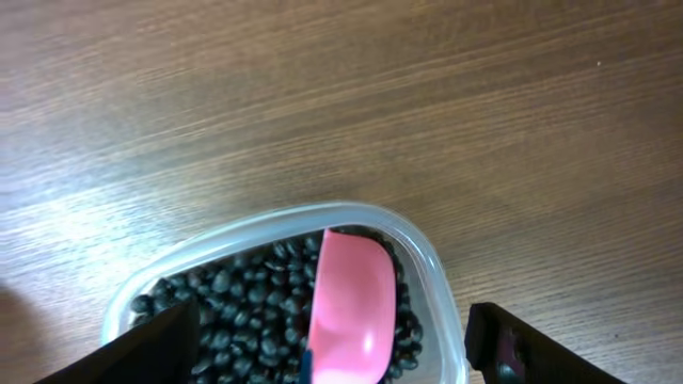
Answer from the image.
the bowl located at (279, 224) fingertip range (metres) = 0.066
TCP to the pink scoop along tool axis (metres) = 0.044
side offset from the gripper to the pink scoop (metres; count right as positive) = 0.007
